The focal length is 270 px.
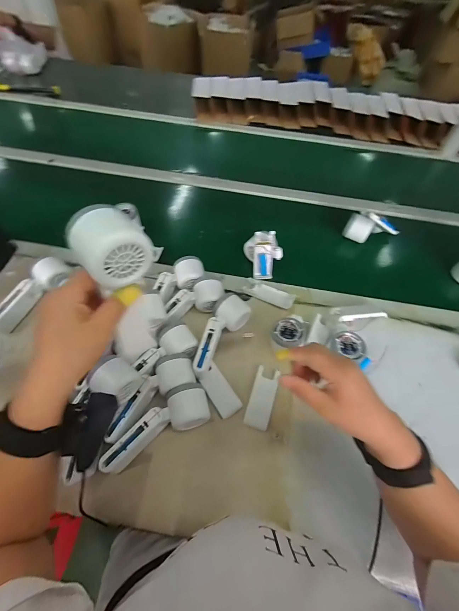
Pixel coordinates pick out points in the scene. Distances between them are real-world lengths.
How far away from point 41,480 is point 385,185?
1268mm

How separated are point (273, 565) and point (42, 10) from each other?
1905 mm

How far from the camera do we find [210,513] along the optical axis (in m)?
0.361

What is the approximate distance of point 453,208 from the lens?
0.876 meters

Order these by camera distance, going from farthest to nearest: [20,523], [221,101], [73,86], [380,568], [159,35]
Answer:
[159,35]
[73,86]
[221,101]
[380,568]
[20,523]

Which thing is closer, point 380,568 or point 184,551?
point 184,551

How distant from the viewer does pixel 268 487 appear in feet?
1.227

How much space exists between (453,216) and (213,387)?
82.2 cm

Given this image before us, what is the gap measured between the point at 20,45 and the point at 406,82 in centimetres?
234.7

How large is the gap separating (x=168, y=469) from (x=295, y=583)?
0.729 ft

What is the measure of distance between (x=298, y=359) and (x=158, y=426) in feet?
0.777

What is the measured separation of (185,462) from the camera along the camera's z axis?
0.394 metres

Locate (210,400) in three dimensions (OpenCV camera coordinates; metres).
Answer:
(-0.032, 0.155, 0.437)

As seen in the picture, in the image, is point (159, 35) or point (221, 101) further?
point (159, 35)

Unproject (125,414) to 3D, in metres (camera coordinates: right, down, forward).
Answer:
(-0.153, 0.161, 0.393)

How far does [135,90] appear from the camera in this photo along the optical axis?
139.4cm

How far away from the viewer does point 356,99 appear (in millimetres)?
883

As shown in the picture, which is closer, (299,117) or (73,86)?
(299,117)

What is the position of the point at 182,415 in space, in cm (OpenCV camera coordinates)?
(-7.0, 16.5, 40.0)

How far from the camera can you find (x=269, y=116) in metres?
0.934

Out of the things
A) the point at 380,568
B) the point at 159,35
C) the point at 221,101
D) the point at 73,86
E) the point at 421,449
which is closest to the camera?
the point at 421,449

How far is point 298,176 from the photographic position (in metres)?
1.245

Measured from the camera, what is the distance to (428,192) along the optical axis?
0.931 meters
